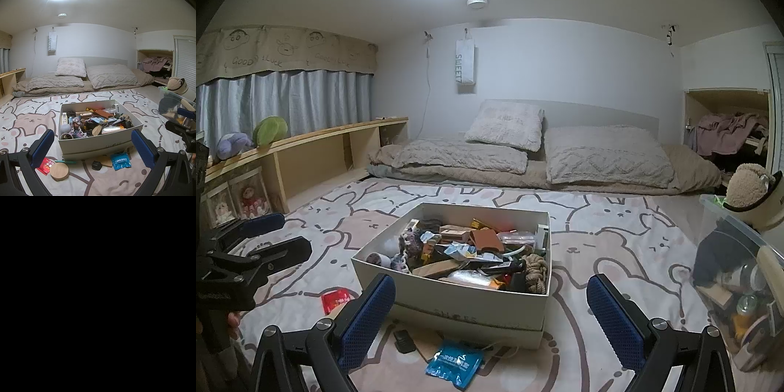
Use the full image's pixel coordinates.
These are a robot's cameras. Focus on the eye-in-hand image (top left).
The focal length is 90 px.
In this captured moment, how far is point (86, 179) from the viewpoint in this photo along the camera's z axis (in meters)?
0.202

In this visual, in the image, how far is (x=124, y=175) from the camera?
21.5cm

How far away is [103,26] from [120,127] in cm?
153.3

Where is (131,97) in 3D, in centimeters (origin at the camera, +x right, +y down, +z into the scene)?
(33.2, -0.9, 88.3)

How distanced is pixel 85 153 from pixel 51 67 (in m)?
1.293

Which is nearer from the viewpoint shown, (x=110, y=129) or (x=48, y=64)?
(x=110, y=129)

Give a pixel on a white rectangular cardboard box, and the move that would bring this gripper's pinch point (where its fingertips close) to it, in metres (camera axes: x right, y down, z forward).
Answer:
(99, 143), offset (0.013, 0.102, 0.143)

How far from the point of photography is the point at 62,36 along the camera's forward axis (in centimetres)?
106.0

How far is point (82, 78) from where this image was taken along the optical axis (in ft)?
3.822

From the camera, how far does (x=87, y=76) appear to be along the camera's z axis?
3.991 feet

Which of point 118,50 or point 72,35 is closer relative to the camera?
point 72,35

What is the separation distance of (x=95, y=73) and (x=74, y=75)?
0.903 feet

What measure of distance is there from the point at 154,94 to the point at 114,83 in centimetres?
50.8

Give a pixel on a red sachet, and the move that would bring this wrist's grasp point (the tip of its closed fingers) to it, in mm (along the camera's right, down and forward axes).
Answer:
[46,165], offset (-172, 195, 94)

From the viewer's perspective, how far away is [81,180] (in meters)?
0.198

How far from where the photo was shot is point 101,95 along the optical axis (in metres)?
0.897

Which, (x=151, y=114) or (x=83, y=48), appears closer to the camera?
(x=151, y=114)

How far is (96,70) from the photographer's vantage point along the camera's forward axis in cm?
118.6

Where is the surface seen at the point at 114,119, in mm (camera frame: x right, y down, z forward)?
(71, 89, 378)
